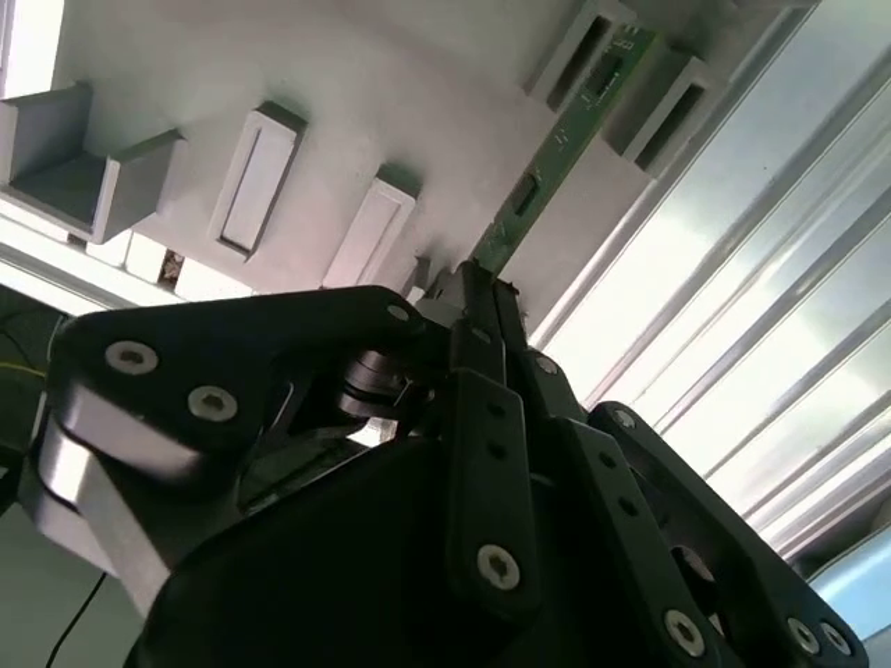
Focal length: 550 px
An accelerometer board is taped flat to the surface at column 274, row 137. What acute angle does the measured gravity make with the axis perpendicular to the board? 11 degrees
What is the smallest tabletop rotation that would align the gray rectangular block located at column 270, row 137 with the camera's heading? 29 degrees
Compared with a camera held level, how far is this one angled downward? 59 degrees
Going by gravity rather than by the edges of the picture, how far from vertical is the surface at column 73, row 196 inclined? 8 degrees
